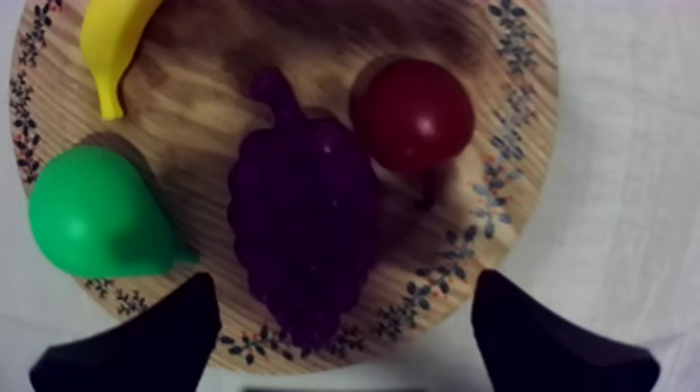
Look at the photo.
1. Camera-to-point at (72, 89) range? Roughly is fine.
Somewhere near 17 centimeters.
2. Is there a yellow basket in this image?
No
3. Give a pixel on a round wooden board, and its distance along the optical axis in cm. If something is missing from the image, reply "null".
(522, 137), 18 centimeters
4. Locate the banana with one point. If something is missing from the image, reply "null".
(114, 43)
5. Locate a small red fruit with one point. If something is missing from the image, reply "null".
(414, 114)
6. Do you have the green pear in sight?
Yes
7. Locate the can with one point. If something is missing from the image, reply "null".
null
